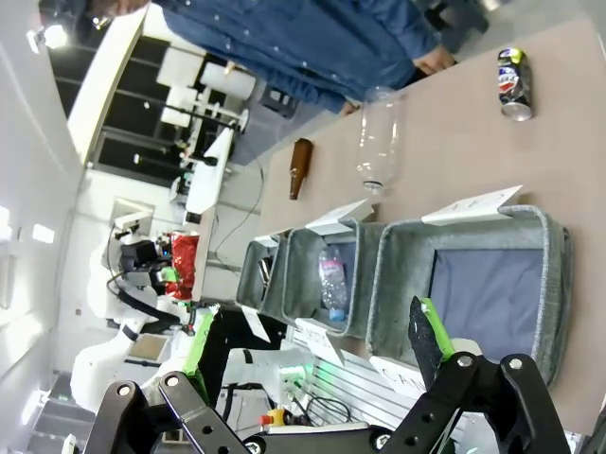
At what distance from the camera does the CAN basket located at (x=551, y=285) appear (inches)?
That's 11.6in.
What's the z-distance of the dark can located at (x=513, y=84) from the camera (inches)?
I'd estimate 16.4in.
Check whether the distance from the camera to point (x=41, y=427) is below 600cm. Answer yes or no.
yes
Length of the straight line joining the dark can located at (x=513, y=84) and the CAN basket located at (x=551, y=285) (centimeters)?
Close to 31.0cm.
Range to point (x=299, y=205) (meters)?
Roughly 1.061m from the viewpoint.
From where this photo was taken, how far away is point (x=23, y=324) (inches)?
Roughly 117.8in.
